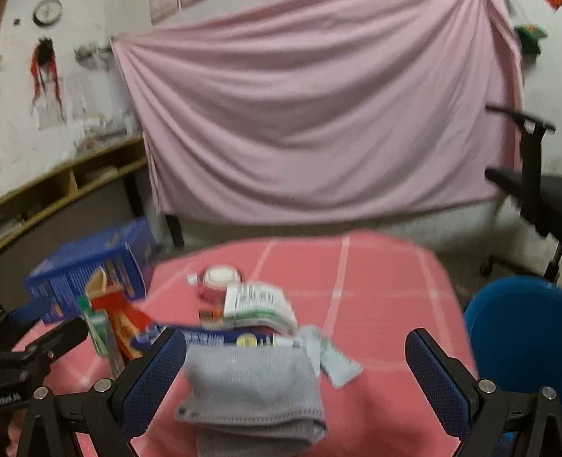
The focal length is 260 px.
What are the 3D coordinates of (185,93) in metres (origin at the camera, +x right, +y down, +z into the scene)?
(-0.432, -0.619, 1.014)

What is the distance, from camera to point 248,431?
10.5 cm

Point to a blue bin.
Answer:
[545,357]

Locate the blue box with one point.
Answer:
(92, 268)

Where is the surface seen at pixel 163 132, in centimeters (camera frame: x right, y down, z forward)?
(-56.2, -47.0, 110.3)

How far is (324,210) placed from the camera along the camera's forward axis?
3.595 feet

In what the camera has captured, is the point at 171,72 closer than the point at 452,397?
No

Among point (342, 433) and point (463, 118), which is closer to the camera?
point (342, 433)

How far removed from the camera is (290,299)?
26.3cm

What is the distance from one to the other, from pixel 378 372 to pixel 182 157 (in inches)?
47.30

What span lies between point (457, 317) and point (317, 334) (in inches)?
5.43

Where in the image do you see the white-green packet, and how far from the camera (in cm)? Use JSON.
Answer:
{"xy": [260, 304], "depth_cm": 22.1}

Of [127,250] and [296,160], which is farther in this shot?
[296,160]

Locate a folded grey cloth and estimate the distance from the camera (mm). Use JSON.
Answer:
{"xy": [252, 395], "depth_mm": 122}

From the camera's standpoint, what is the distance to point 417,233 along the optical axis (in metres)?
1.063

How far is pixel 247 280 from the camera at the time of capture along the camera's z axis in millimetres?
306

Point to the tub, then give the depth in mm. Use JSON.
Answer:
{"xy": [219, 280], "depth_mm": 276}

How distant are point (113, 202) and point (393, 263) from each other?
5.117 ft

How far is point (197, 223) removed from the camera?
55.17 inches

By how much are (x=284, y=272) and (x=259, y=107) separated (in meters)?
0.858

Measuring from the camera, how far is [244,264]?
1.109ft

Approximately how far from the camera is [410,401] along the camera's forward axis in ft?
0.411
